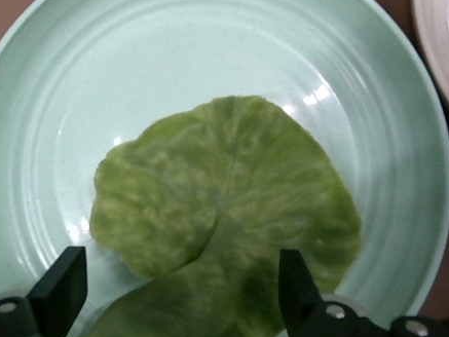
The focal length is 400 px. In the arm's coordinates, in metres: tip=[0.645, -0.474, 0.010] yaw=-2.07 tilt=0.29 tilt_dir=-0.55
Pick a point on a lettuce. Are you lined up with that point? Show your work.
Lettuce: pixel (225, 212)
Going straight down, the gripper lands at: (182, 274)
Error right in the image ~ 0.018 m
Error up in the image ~ 0.025 m
Image right, in the arm's axes = (cos(yaw), sin(yaw)) = (cos(-2.07), sin(-2.07)) = (-0.479, -0.878)
Image up, in the arm's axes = (-sin(yaw), cos(yaw)) = (0.878, -0.479)
Move = error right * image right + error up * image up = 0.018 * (-0.479, -0.878) + 0.025 * (0.878, -0.479) = (0.013, -0.028) m
Goal = tip + move = (0.645, -0.474) + (0.013, -0.028) = (0.658, -0.502) m
Distance to move = sqrt(0.013**2 + (-0.028)**2) = 0.031 m
Lined up (within 0.02 m)? 0.031 >= 0.02, so no
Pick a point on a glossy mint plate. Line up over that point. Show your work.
Glossy mint plate: pixel (184, 16)
Going straight down, the gripper lands at: (182, 274)
Error right in the image ~ 0.001 m
Error up in the image ~ 0.118 m
Image right, in the arm's axes = (cos(yaw), sin(yaw)) = (cos(-2.07), sin(-2.07)) = (-0.479, -0.878)
Image up, in the arm's axes = (-sin(yaw), cos(yaw)) = (0.878, -0.479)
Move = error right * image right + error up * image up = 0.001 * (-0.479, -0.878) + 0.118 * (0.878, -0.479) = (0.103, -0.057) m
Goal = tip + move = (0.645, -0.474) + (0.103, -0.057) = (0.748, -0.531) m
Distance to move = sqrt(0.103**2 + (-0.057)**2) = 0.118 m
Lined up already (within 0.02 m)? 0.118 >= 0.02, so no
